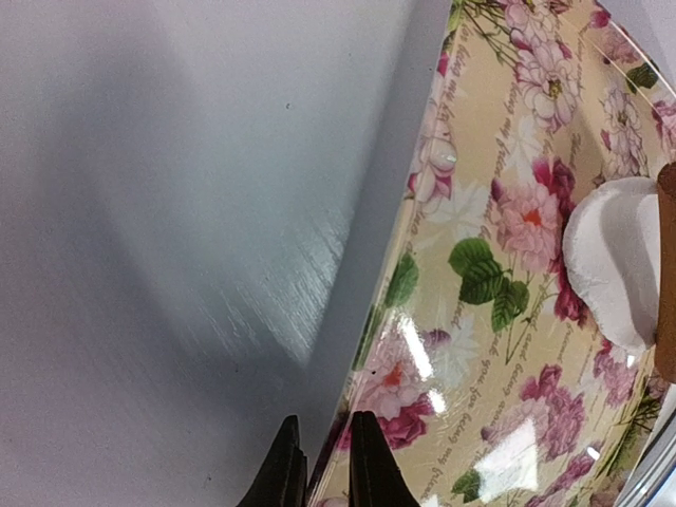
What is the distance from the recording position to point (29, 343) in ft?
0.262

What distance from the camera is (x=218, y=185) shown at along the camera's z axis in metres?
0.090

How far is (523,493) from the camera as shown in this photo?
125 millimetres

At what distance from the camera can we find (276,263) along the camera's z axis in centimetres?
9.5

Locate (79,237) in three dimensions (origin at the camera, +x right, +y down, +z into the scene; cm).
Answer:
(-6.8, -0.3, 8.2)

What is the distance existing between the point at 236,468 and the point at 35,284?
83mm

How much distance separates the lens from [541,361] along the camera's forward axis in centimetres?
11.7

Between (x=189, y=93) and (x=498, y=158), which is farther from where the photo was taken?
(x=498, y=158)

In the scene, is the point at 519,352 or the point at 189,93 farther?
the point at 519,352

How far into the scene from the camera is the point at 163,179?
0.285ft

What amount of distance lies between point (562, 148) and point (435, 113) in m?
0.057

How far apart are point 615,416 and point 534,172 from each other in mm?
148

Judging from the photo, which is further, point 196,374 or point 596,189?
point 596,189

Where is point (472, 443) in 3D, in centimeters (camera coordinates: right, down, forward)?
(5.4, 7.3, 11.4)

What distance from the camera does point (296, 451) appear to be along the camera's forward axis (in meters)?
0.071

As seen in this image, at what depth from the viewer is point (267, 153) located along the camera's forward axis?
9.3 cm

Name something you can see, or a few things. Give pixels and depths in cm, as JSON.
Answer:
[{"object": "dough", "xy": [611, 259], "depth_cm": 11.9}]

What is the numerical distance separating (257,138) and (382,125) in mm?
36
